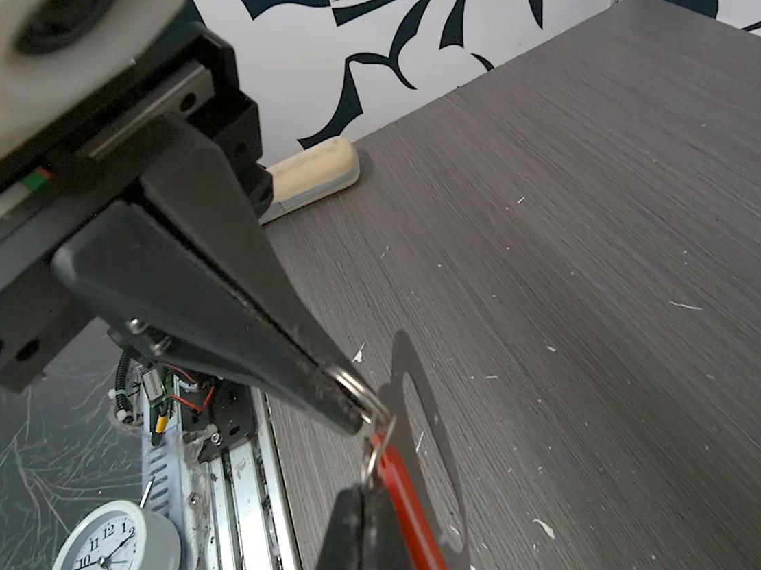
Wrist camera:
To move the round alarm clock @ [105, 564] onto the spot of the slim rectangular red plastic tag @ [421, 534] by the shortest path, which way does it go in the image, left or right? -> right
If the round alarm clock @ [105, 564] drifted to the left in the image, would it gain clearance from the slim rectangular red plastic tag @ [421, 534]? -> yes
